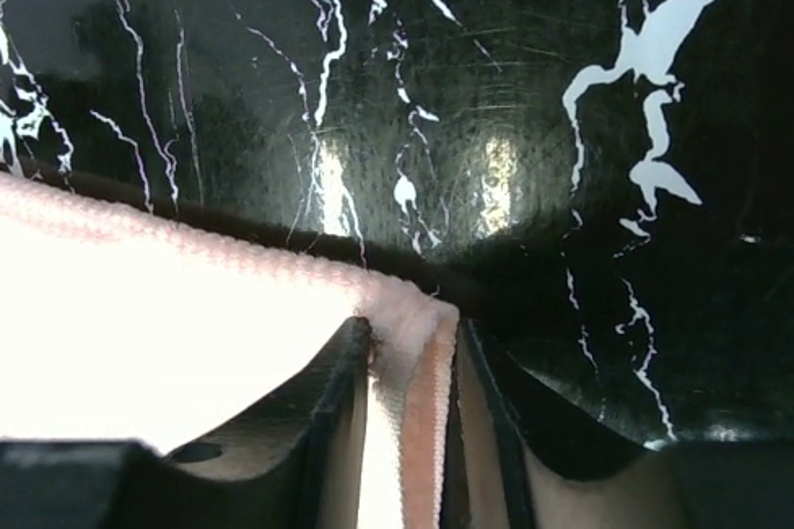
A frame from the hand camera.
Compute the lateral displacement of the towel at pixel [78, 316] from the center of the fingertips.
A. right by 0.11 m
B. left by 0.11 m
B
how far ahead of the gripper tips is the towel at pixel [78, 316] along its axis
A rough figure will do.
0.04 m.
